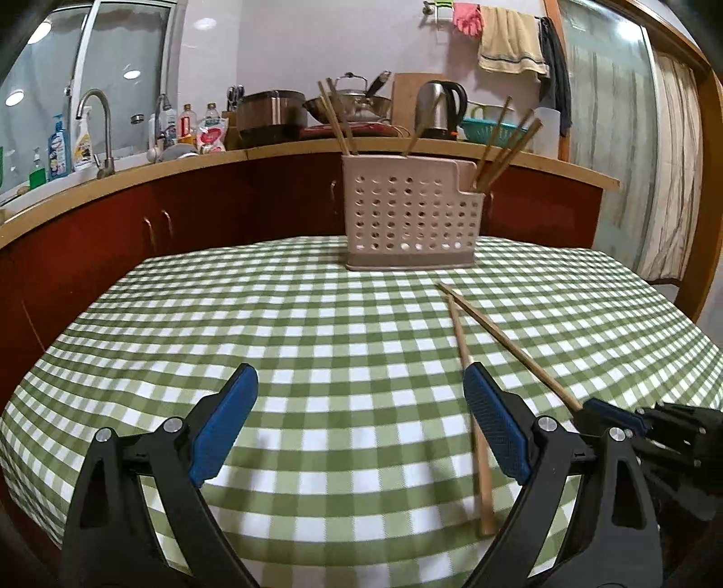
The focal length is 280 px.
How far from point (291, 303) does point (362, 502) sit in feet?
0.710

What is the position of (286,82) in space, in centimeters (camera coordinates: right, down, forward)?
(-40.0, -112.0, 114.0)

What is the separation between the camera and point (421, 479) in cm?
12.7

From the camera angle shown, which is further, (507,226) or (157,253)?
(507,226)

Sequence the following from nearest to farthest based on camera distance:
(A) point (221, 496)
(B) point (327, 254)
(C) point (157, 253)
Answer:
(A) point (221, 496)
(B) point (327, 254)
(C) point (157, 253)

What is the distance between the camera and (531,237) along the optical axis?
648mm

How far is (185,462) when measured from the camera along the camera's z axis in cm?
5.6

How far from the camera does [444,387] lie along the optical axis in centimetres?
18.7

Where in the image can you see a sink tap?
[108,135]

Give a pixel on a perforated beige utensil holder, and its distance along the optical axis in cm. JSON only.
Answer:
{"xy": [409, 212], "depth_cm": 32.9}

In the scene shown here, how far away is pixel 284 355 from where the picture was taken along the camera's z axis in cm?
22.1

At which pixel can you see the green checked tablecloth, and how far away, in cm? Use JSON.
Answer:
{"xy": [270, 316], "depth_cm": 26.9}

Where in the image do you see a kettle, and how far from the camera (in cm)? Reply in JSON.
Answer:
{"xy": [440, 108], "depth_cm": 73.5}

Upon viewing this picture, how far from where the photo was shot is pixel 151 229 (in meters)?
0.503

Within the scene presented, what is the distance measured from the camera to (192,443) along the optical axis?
0.063 m

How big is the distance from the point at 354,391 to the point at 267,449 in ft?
0.241

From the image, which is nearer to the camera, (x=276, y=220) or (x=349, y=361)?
(x=349, y=361)

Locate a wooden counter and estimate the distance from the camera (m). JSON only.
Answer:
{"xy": [270, 151], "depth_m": 0.763}

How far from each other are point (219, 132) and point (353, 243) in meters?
1.017

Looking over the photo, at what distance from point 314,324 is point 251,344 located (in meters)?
0.063

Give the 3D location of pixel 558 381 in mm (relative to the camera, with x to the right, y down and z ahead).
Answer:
(162, 73, 179)

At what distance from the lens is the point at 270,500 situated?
0.371ft
